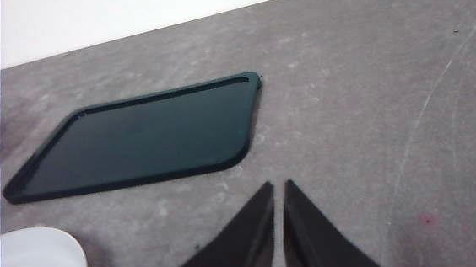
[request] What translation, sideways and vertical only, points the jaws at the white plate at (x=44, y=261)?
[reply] left by 18.2 cm / down by 15.2 cm
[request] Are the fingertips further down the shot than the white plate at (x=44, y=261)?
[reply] no
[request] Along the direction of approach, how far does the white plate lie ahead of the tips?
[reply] 12.9 cm
